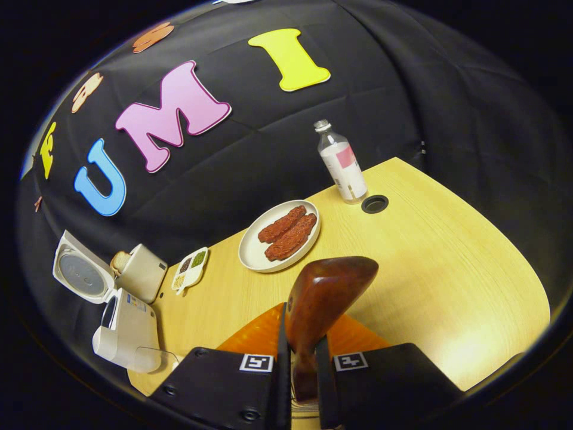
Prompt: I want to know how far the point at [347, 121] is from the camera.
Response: about 51 centimetres

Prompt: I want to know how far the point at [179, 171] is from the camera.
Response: about 53 centimetres

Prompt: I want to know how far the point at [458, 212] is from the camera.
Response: about 21 centimetres

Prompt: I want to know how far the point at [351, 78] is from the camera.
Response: about 43 centimetres

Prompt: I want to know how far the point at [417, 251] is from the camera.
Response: about 22 centimetres

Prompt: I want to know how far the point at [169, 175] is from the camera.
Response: about 53 centimetres

